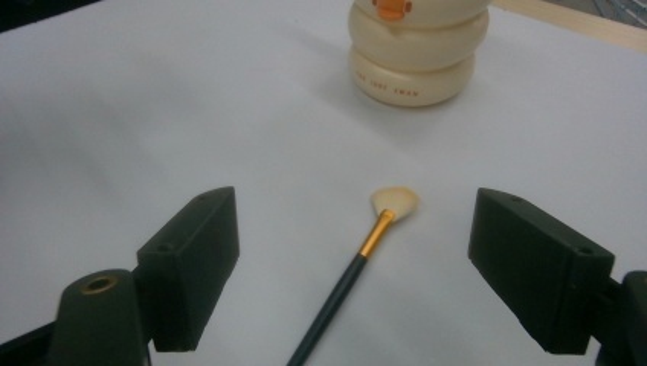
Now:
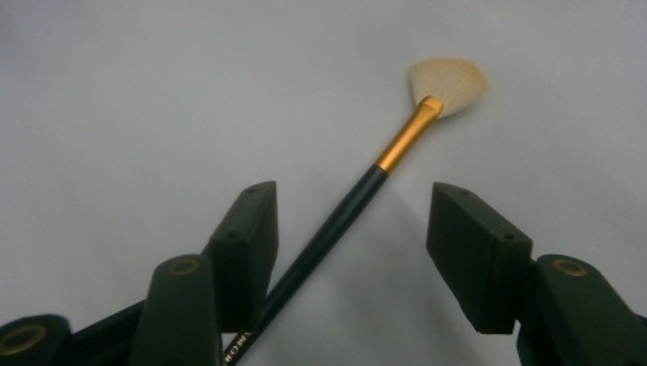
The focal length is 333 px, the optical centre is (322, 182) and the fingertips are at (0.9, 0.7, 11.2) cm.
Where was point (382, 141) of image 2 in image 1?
[358, 240]
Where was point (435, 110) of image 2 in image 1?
[390, 217]
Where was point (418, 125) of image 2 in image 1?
[382, 227]
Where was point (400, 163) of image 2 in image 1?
[374, 251]
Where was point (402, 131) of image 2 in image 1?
[372, 232]
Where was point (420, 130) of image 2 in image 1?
[383, 230]
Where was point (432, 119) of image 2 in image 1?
[389, 223]
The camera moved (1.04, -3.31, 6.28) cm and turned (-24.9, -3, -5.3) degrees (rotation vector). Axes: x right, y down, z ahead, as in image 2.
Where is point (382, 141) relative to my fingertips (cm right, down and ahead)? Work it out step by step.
In image 1: (358, 240)
Lens distortion: small
With the camera's turn undone = (358, 240) rotated by (24.9, 3, 5.3) degrees = (378, 97)
Shift in y = 97 - 141 = -44 px
Pixels from centre = 97 - 182 = -85 px
Depth = (focal length × move down - pixels from centre × move ahead) / shift = (333 × (-3.31) - (-85) × 6.28) / (-44) = (-1102.23 - (-533.8)) / (-44) = -568.43 / (-44) = 12.9 cm
Right of the camera = (x - centre x) × depth / focal length = (382 - 322) × 12.9 / 333 = 2.3 cm
Down from the camera = (y - centre y) × depth / focal length = (141 - 182) × 12.9 / 333 = -1.6 cm
From the fingertips = (right, down, depth) - fingertips = (2.3, -1.6, 12.9) - (0.9, 0.7, 11.2) = (1.4, -2.3, 1.7) cm
Between the fingers? no
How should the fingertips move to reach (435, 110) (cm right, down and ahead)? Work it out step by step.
In image 1: (390, 217)
Lens distortion: small
With the camera's turn undone = (390, 217) rotated by (24.9, 3, 5.3) degrees = (416, 75)
Shift in y = 75 - 110 = -35 px
Pixels from centre = 75 - 182 = -107 px
Depth = (focal length × move down - pixels from centre × move ahead) / shift = (333 × (-3.31) - (-107) × 6.28) / (-35) = (-1102.23 - (-671.96)) / (-35) = -430.27 / (-35) = 12.3 cm
Right of the camera = (x - centre x) × depth / focal length = (435 - 322) × 12.3 / 333 = 4.2 cm
Down from the camera = (y - centre y) × depth / focal length = (110 - 182) × 12.3 / 333 = -2.7 cm
From the fingertips = (right, down, depth) - fingertips = (4.2, -2.7, 12.3) - (0.9, 0.7, 11.2) = (3.3, -3.4, 1.1) cm
Between the fingers? no
